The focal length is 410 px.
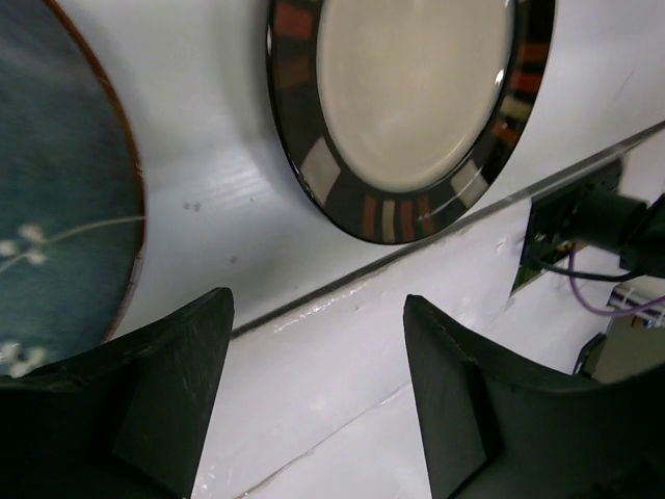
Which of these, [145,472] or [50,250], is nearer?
[145,472]

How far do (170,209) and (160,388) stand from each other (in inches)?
4.85

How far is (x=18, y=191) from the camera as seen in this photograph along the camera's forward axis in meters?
0.15

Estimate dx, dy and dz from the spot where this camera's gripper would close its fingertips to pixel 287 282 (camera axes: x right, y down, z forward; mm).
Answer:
(-22, 1, 108)

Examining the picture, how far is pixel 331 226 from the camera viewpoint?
26.2 centimetres

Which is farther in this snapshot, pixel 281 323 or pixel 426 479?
pixel 426 479

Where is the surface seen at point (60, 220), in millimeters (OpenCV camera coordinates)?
(-106, -13, 157)

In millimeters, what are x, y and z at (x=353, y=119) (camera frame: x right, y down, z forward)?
(12, -77, 233)

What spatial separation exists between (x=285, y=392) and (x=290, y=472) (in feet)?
0.31

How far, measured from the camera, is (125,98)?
0.542 ft

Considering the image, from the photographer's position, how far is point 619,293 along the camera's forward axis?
72.0 centimetres

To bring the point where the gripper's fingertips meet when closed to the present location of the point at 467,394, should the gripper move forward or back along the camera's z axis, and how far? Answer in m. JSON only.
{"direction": "back", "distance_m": 0.072}

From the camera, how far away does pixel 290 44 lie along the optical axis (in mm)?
177

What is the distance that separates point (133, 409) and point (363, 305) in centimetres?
23.6

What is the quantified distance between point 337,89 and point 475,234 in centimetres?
20.4

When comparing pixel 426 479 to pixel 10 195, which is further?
pixel 426 479

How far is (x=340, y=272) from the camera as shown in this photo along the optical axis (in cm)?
28.4

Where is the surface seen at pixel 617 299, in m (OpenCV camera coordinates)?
(0.515, 0.084, 0.730)

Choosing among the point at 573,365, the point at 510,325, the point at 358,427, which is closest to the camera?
the point at 358,427

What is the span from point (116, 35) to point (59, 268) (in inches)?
3.71

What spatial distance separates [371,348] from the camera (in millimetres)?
335

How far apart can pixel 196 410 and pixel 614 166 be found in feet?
1.81

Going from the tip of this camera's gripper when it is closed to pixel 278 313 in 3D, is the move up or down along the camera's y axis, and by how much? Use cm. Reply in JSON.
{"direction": "down", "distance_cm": 2.2}

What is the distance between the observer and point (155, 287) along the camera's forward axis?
0.20 metres

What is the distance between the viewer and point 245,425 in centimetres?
28.1

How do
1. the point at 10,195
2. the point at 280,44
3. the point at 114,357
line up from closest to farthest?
the point at 114,357, the point at 10,195, the point at 280,44

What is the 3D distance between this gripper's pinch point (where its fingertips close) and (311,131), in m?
0.10
